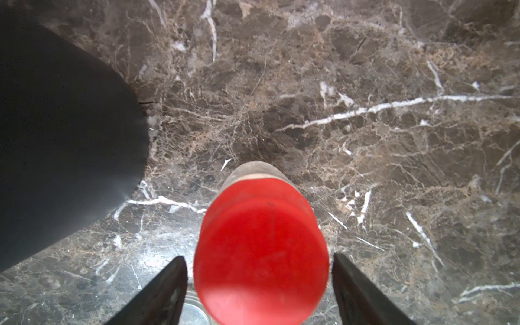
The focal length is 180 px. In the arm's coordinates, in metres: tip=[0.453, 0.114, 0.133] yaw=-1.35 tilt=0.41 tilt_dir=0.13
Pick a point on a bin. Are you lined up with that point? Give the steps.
Bin: pixel (56, 126)
Spot straight below the gripper: (260, 265)
Error right in the image: about -0.119 m
Error up in the image: about 0.069 m
Image right, in the arm's axes = (cos(yaw), sin(yaw)) = (cos(-1.35), sin(-1.35)) = (0.219, -0.976)
Image up, in the arm's axes = (-sin(yaw), cos(yaw)) = (0.976, 0.219)
Move = error right * image right + error up * image up = -0.119 * (0.219, -0.976) + 0.069 * (0.976, 0.219) = (0.041, 0.131) m
Goal = tip + move = (0.453, 0.114) + (0.041, 0.131) = (0.494, 0.245) m
Length of the move = sqrt(0.041^2 + 0.131^2) = 0.137 m
Lined up (within 0.02 m)? 0.137 >= 0.02, so no
